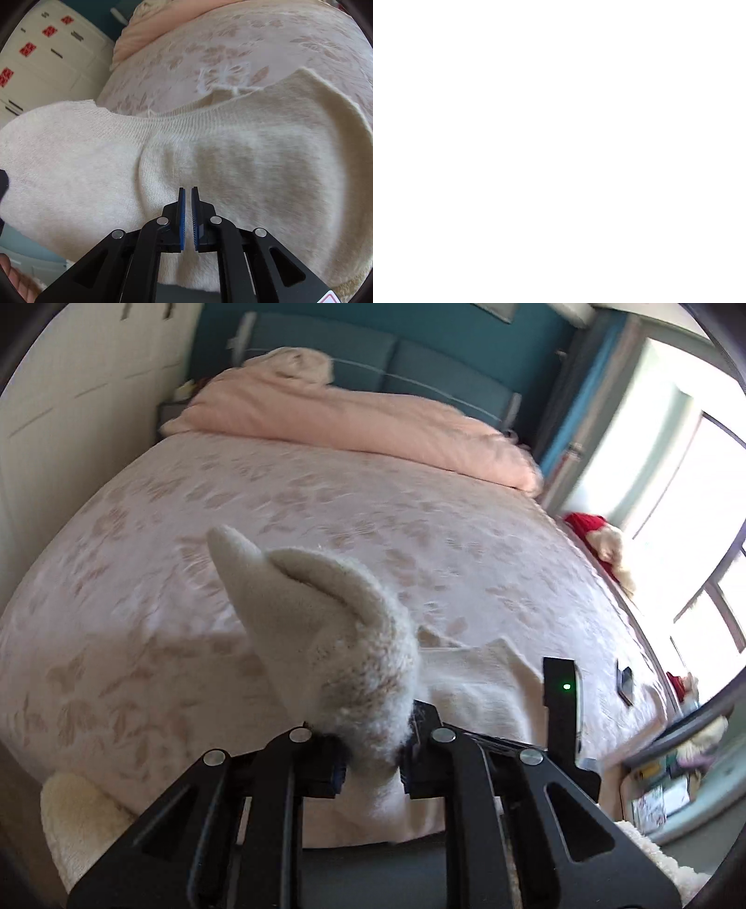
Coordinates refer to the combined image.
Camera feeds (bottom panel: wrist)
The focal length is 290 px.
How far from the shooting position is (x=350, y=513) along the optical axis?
0.608 meters

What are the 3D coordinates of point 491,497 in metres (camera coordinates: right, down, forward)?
(0.506, -0.462, 1.086)

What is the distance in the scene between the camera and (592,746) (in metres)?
0.372

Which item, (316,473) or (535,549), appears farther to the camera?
(535,549)

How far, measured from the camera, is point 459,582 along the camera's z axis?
556 millimetres

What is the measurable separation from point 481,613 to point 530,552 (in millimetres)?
471

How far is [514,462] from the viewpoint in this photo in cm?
130.1

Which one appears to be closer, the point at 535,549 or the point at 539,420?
the point at 535,549

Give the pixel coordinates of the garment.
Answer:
[326, 639]

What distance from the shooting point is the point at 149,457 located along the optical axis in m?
0.548

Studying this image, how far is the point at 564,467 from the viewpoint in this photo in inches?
63.24

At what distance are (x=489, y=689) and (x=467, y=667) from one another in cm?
4.6

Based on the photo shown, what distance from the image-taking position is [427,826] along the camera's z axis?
8.87 inches

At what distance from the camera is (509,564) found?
70.1cm

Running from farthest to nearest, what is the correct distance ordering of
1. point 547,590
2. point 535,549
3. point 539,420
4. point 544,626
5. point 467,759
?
point 539,420 > point 535,549 > point 547,590 > point 544,626 > point 467,759

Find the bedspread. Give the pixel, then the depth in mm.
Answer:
(140, 592), 309 mm

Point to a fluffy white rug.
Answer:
(80, 821)

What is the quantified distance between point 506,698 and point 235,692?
1.144 ft

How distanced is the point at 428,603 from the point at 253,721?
33.4cm

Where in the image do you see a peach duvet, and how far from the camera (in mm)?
(355, 419), 866 mm

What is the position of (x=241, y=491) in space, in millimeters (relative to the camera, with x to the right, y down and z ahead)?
(-287, -252, 550)
